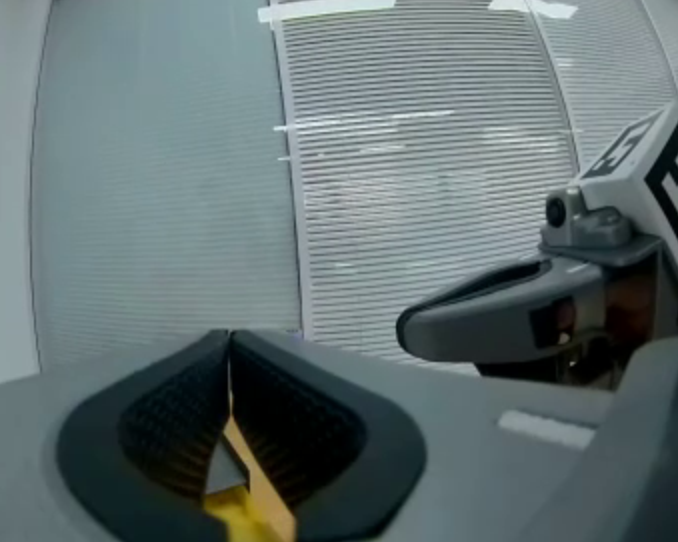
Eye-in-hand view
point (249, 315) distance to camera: 0.979 metres.
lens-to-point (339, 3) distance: 0.874 metres.
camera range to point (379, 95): 0.948 metres.
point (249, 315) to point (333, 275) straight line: 0.300 metres.
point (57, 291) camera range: 0.844 metres.
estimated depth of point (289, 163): 0.931 metres.
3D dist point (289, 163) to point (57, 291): 1.020 metres.
